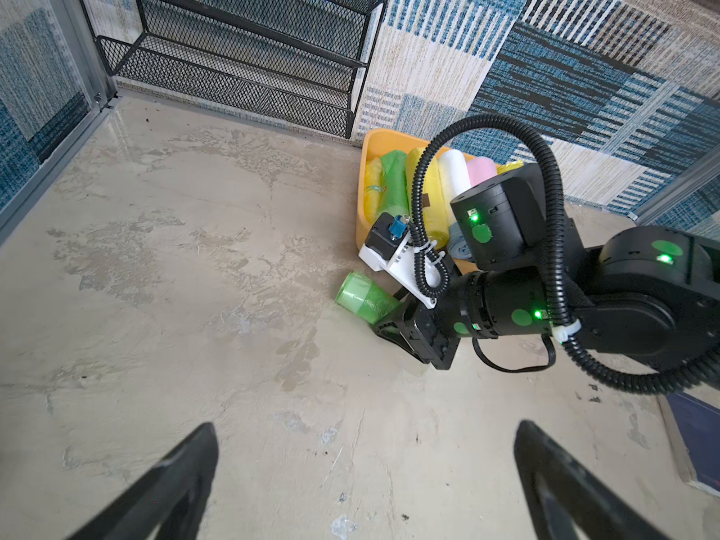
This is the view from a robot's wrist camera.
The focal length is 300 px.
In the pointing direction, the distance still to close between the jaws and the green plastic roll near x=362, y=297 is 245 mm.
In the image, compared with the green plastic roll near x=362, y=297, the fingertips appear lower.
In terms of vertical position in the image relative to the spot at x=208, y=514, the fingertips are further up.
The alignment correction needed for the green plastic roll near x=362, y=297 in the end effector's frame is 6 mm to the left and 112 mm down.
